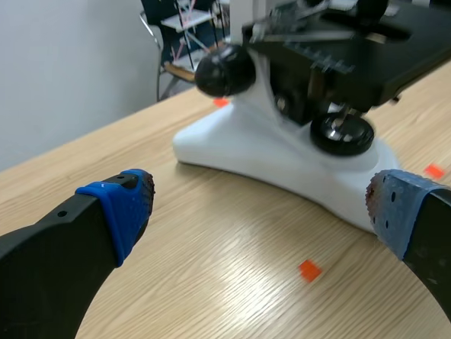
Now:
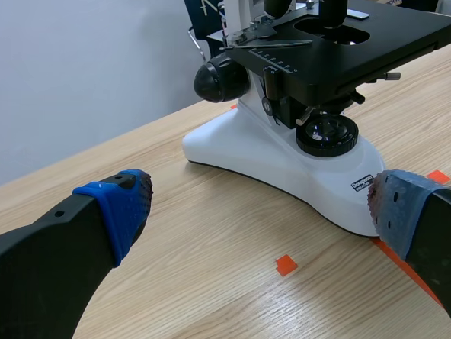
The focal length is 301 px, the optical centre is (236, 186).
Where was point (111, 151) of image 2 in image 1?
[81, 153]
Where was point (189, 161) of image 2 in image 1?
[179, 162]
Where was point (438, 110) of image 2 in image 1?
[419, 105]
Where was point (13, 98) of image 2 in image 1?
out of view
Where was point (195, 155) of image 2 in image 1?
[189, 155]
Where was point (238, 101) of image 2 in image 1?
[235, 97]
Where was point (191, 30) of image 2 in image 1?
[143, 14]
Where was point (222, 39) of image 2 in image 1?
[178, 26]
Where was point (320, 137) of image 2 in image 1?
[338, 137]
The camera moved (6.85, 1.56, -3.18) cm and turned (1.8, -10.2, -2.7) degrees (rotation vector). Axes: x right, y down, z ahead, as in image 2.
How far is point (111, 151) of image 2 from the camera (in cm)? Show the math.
In image 1: (81, 153)
Lens distortion: small
Without the rotation = (81, 153) rotated by (-1.8, 10.2, 2.7) degrees = (145, 159)
Shift in x = 145 - 111 = 34 px
Pixels from centre = 145 - 236 = -91 px
Depth = (focal length · move right - pixels from centre · move ahead) / shift = (301 · 6.85 - (-91) · (-3.18)) / 34 = (2061.85 - 289.38) / 34 = 1772.47 / 34 = 52.1 cm
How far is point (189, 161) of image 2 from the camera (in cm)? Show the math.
In image 1: (179, 162)
Lens distortion: small
Without the rotation = (179, 162) rotated by (-1.8, 10.2, 2.7) degrees = (234, 170)
Shift in x = 234 - 189 = 45 px
Pixels from centre = 234 - 236 = -2 px
Depth = (focal length · move right - pixels from centre · move ahead) / shift = (301 · 6.85 - (-2) · (-3.18)) / 45 = (2061.85 - 6.36) / 45 = 2055.49 / 45 = 45.7 cm
